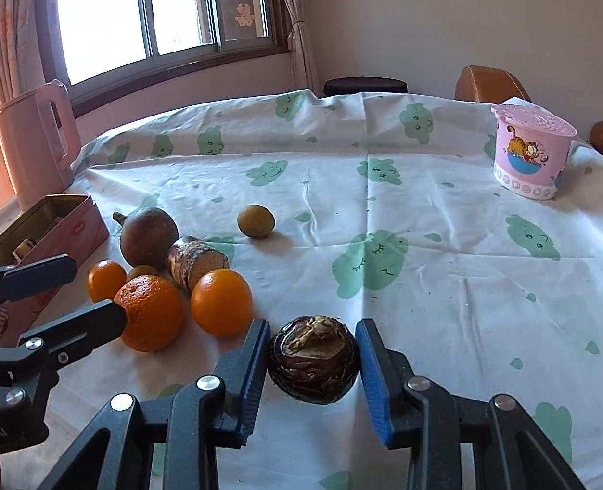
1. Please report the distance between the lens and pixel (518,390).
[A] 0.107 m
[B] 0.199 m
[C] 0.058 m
[A] 0.107 m
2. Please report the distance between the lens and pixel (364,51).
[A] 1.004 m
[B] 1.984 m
[B] 1.984 m
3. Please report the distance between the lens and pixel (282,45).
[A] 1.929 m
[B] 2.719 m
[A] 1.929 m
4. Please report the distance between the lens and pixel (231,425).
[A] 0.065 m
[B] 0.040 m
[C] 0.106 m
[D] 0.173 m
[A] 0.065 m
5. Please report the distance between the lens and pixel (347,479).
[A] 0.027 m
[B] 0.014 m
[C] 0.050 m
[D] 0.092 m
[D] 0.092 m
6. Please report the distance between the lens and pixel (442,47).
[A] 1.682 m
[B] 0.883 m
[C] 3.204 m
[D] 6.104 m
[A] 1.682 m
